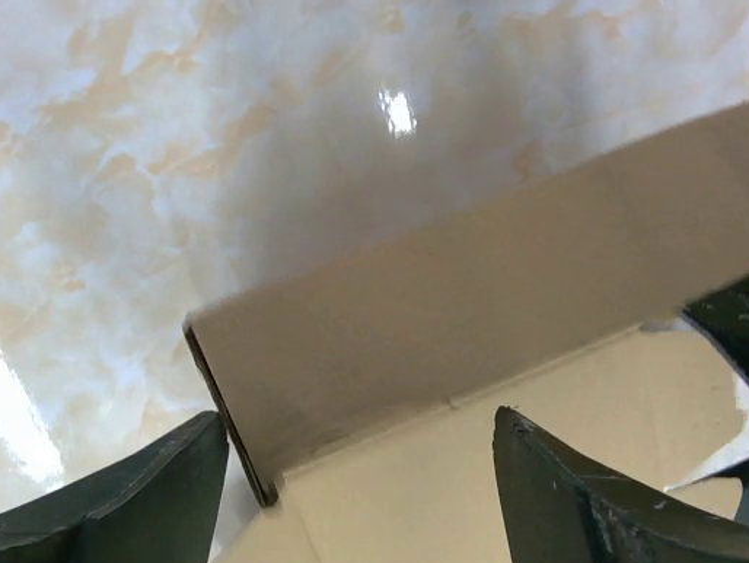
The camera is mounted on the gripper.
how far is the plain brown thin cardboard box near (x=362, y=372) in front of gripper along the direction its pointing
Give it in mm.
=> Roughly 6 mm ahead of the tips.
